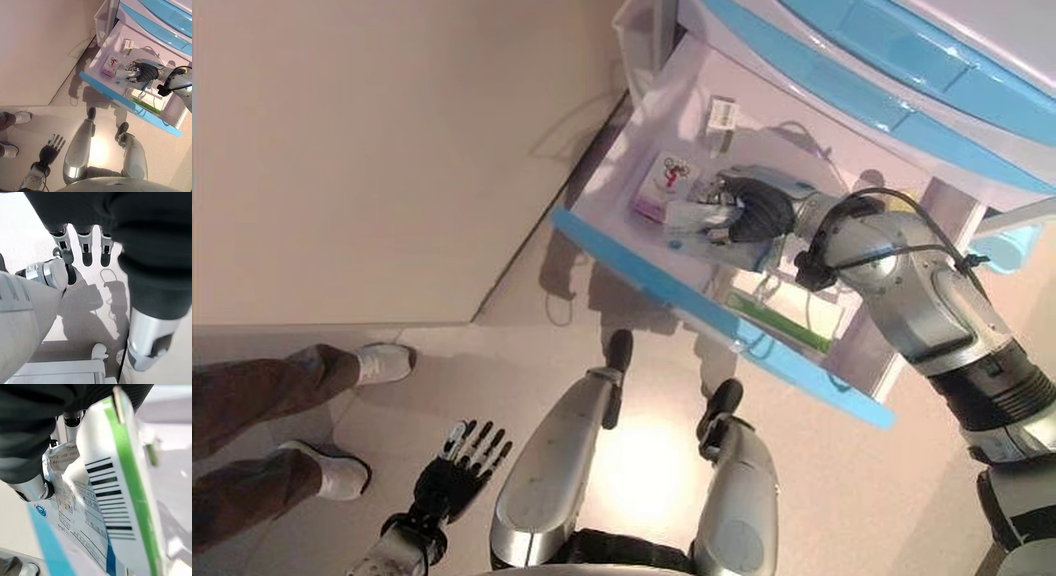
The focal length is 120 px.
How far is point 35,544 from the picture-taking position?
0.639 m

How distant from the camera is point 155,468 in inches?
9.93

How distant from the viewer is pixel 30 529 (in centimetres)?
58.6

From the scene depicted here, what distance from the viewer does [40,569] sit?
85.8 cm

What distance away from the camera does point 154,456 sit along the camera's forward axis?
259mm
